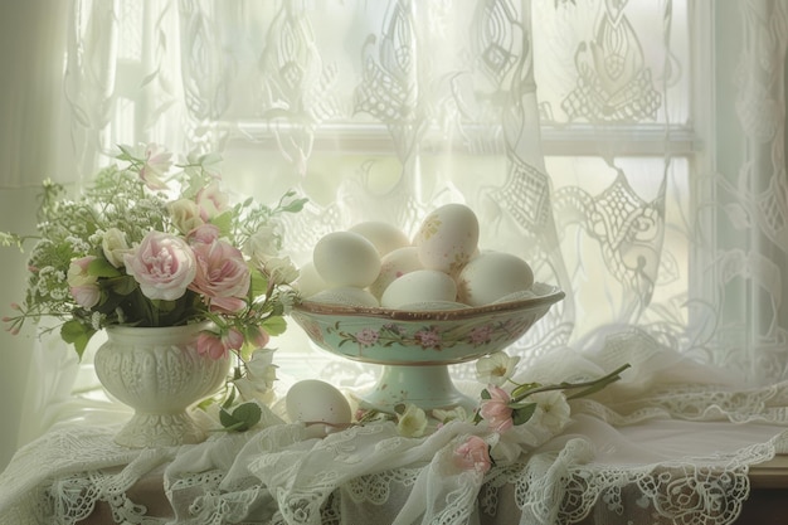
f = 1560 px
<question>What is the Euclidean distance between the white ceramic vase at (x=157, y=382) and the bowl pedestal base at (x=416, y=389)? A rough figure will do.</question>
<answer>My estimate is 0.2m.</answer>
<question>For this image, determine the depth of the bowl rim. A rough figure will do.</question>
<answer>1.2m.</answer>
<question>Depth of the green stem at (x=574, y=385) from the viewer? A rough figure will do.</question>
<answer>Close to 1.3m.</answer>
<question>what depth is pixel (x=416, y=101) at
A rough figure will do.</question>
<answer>1.4m, roughly.</answer>
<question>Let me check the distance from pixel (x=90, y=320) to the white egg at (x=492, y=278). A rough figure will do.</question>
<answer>It comes to 0.3m.</answer>
